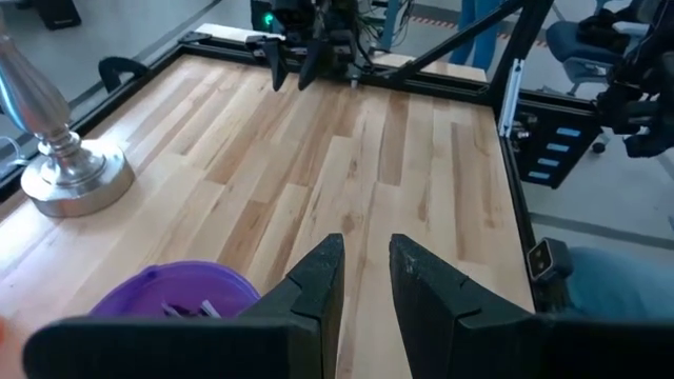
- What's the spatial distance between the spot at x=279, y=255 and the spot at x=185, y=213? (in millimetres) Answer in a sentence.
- The Euclidean distance from the spot at x=279, y=255 to the spot at x=185, y=213 measures 153 mm.
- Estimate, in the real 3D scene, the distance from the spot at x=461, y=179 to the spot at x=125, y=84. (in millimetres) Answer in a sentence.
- The actual distance between the spot at x=461, y=179 and the spot at x=125, y=84 is close to 667 mm.
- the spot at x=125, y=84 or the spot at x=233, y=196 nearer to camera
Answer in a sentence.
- The spot at x=125, y=84 and the spot at x=233, y=196 differ in depth, and the closer of them is the spot at x=233, y=196.
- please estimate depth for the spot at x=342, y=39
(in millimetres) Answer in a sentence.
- The distance between the lens and the spot at x=342, y=39 is 546 mm.
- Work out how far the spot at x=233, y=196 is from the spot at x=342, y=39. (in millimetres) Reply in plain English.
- Straight-line distance, the spot at x=233, y=196 to the spot at x=342, y=39: 302 mm.
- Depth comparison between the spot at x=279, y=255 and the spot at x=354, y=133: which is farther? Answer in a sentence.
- Measured from the camera, the farther of the spot at x=279, y=255 and the spot at x=354, y=133 is the spot at x=354, y=133.
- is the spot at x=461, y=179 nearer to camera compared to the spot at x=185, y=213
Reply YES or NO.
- NO.
